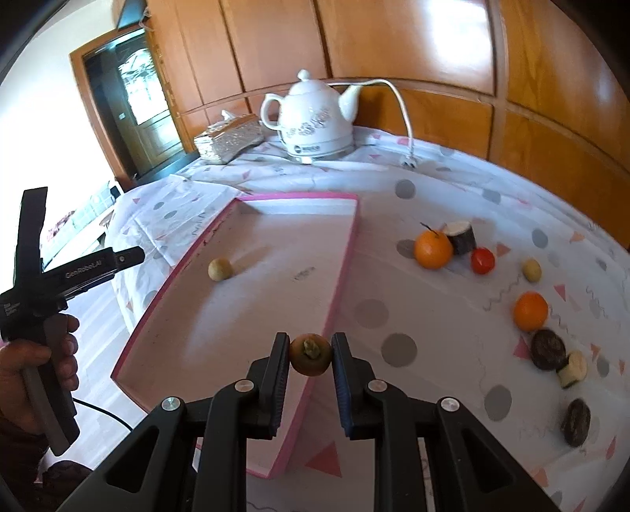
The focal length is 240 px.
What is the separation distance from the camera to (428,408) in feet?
0.208

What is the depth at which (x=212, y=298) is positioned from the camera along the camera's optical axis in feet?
0.823

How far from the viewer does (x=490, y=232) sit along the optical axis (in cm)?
25.3

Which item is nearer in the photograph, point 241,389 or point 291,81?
point 241,389

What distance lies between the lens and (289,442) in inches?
5.58

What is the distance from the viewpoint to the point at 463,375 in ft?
0.509

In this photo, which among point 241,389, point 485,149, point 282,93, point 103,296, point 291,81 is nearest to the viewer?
point 241,389

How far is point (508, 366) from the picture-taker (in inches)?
5.78

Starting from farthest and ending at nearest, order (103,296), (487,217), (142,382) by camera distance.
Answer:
1. (103,296)
2. (487,217)
3. (142,382)

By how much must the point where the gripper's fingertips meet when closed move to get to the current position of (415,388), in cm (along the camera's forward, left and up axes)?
(2.9, -8.0, -5.1)

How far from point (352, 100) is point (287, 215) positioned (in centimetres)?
28.0

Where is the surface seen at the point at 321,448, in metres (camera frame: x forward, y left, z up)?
(0.140, -0.008, -0.124)

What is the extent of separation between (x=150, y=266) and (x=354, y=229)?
0.306 m

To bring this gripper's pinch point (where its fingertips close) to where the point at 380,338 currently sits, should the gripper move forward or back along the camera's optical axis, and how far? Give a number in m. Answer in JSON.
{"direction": "forward", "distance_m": 0.063}

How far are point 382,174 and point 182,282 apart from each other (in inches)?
12.30

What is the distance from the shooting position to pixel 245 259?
0.284 m

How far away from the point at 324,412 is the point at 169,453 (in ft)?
0.455

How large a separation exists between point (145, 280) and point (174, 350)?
15.7 cm

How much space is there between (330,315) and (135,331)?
0.199 m

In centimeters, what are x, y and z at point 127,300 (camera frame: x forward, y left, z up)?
(30.8, 29.0, -4.2)

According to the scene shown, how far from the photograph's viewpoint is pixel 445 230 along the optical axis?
9.28 inches

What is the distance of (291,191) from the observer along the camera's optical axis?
15.13 inches

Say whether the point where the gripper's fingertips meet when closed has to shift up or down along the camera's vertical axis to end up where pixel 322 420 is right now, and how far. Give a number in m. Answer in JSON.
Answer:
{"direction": "down", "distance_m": 0.070}

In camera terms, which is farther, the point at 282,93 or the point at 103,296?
the point at 103,296

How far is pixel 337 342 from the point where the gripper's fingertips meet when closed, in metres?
0.028

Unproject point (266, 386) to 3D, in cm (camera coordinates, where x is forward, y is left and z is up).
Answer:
(7.5, 1.4, -3.8)

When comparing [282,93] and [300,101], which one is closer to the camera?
[300,101]
